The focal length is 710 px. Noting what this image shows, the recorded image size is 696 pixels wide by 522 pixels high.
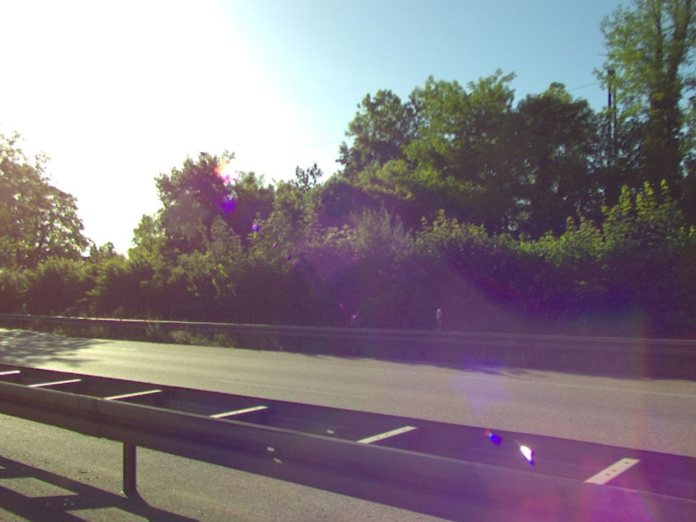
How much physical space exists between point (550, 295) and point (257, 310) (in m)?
11.2

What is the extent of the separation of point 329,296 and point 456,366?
291 inches

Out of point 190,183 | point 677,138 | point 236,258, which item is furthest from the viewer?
point 190,183

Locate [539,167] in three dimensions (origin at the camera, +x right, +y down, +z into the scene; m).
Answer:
(10.54, -5.04, 39.71)

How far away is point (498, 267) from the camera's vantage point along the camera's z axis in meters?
20.1

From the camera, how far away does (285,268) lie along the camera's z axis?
2584 cm

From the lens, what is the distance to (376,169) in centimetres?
4369

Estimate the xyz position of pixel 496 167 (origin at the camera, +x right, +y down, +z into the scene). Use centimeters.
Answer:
(808, -499, 3924)

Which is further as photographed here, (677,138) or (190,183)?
(190,183)

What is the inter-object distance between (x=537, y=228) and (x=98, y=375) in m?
27.3

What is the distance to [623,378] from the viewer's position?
14458 mm

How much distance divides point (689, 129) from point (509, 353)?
97.3 ft

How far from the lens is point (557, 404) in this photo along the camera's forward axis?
11269 millimetres

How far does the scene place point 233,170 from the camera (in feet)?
166

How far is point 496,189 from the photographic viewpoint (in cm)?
3608

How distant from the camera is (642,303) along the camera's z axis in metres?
17.7

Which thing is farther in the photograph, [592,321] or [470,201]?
[470,201]

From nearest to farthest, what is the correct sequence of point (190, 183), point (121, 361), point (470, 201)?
point (121, 361), point (470, 201), point (190, 183)

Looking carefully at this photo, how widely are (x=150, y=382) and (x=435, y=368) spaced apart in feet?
21.4

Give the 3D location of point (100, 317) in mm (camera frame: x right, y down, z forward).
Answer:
(-11540, 2584, 32268)

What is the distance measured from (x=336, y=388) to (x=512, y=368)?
17.3ft

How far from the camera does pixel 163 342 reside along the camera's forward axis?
26102 millimetres

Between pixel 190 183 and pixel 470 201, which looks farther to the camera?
pixel 190 183
